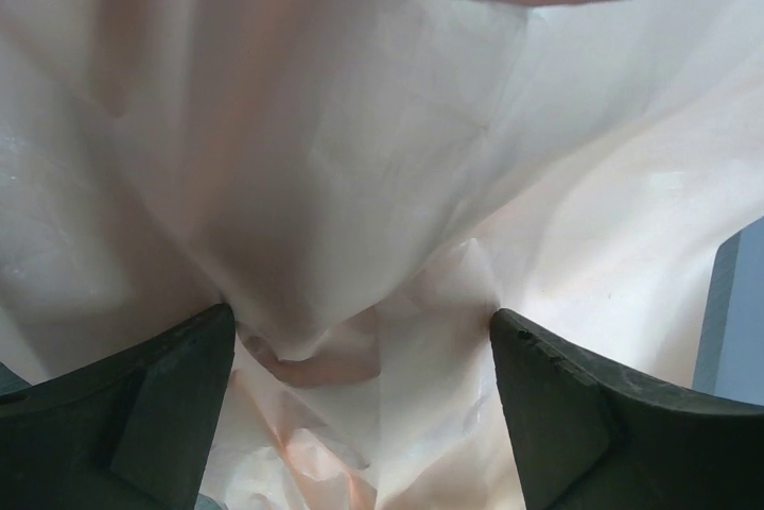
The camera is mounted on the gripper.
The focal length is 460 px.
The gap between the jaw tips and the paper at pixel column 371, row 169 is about 0.049 metres.
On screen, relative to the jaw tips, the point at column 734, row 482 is lower.
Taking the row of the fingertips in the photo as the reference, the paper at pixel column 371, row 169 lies above it.
